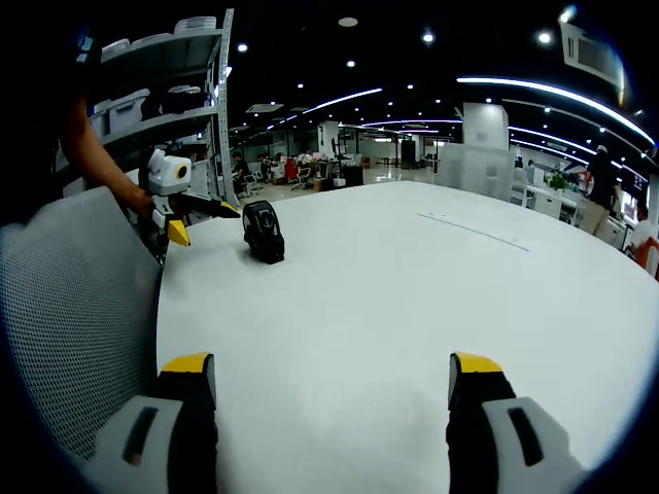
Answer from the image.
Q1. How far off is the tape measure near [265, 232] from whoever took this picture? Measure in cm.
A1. approximately 31.7 cm

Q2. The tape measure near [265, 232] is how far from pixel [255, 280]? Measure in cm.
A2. approximately 7.7 cm

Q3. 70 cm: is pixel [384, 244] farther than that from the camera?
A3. nope

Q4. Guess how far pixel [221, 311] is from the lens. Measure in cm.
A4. approximately 22.3 cm

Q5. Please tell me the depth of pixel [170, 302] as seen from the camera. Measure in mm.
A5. approximately 233 mm

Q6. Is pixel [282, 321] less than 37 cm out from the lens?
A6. yep

